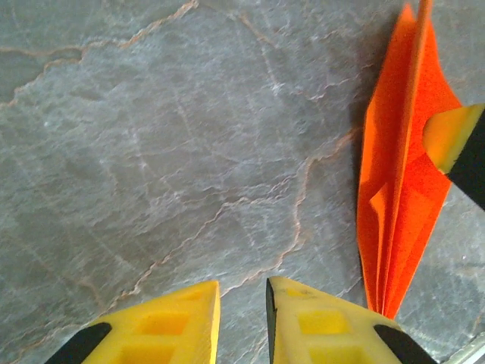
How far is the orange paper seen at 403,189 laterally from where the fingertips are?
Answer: Just about 10.0cm right.
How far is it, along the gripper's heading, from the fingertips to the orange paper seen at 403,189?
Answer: Around 9.6cm to go.
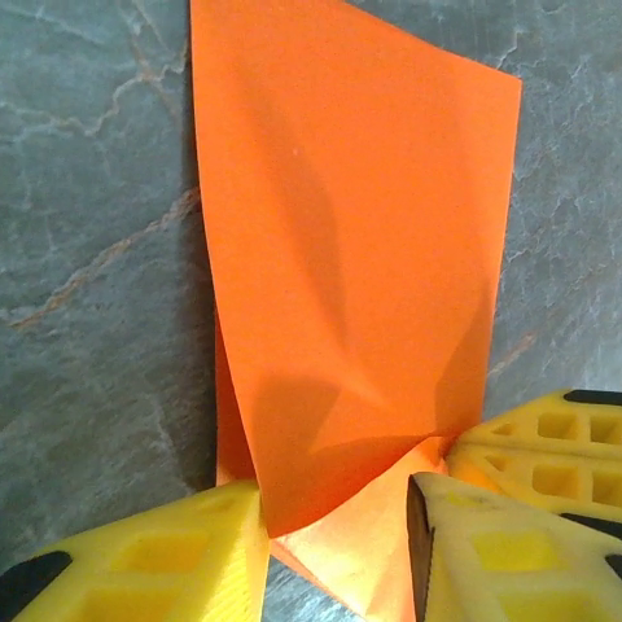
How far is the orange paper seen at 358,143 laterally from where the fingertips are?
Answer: Just about 0.3cm right.
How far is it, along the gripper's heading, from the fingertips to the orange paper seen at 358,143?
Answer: Around 4.5cm to go.
